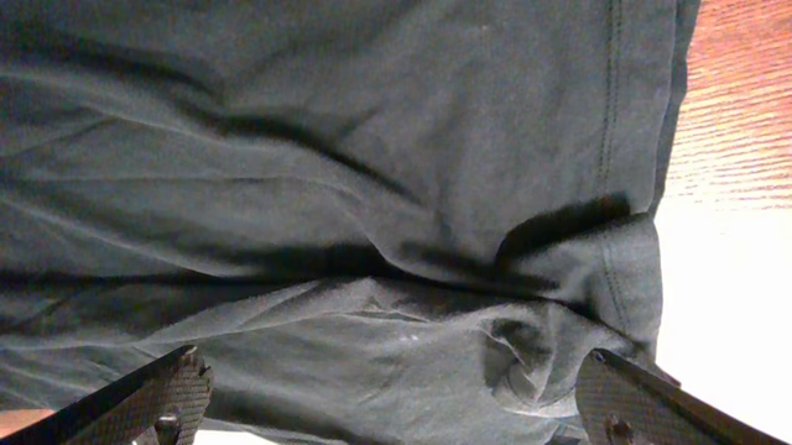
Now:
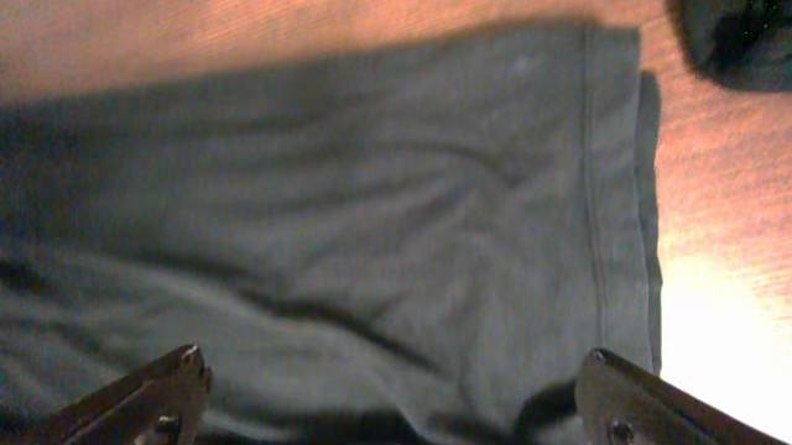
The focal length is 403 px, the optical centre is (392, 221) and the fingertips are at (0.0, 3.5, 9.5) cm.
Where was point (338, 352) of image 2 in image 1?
[299, 177]
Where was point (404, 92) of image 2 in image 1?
out of view
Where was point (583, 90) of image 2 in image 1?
out of view
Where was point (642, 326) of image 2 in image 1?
[652, 146]
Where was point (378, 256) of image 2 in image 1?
[347, 58]
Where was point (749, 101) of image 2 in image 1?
out of view
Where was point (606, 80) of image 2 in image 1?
out of view
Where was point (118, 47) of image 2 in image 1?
out of view
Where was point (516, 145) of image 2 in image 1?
out of view
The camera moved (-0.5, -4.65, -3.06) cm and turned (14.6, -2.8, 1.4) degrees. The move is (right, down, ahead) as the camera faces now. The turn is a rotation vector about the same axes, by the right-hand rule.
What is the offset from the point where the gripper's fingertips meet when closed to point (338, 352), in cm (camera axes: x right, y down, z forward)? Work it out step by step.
In image 1: (299, 177)
Lens distortion: small
With the camera's turn undone = (299, 177) rotated by (-14.6, 2.8, -1.4) degrees = (319, 282)
Disparity in y = 282 − 352 = -70 px
Pixels from centre = 282 − 221 = 61 px
Depth = (focal length × move down − pixels from centre × move ahead) ÷ disparity = (403 × (-4.65) − 61 × (-3.06)) ÷ (-70) = (-1873.95 − (-186.66)) ÷ (-70) = -1687.29 ÷ (-70) = 24.1 cm
Right of the camera = (x − centre x) × depth ÷ focal length = (338 − 392) × 24.1 ÷ 403 = -3.2 cm
Down from the camera = (y − centre y) × depth ÷ focal length = (352 − 221) × 24.1 ÷ 403 = 7.8 cm
Offset = (right, down, depth) − fingertips = (-3.2, 7.8, 24.1) − (0.0, 3.5, 9.5) = (-3.2, 4.3, 14.6) cm
If I closed now, would that point be between the fingertips? no
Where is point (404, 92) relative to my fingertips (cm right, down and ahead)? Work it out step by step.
In image 1: out of view, so can't triangulate
Estimated depth ≈ 22.1 cm
Right of the camera = (x − centre x) × depth ÷ focal length = (404 − 392) × 22.1 ÷ 403 = 0.7 cm
Down from the camera = (y − centre y) × depth ÷ focal length = (92 − 221) × 22.1 ÷ 403 = -7.1 cm
Offset = (right, down, depth) − fingertips = (0.7, -7.1, 22.1) − (0.0, 3.5, 9.5) = (0.7, -10.6, 12.6) cm
If I closed now, would that point be between the fingertips? no
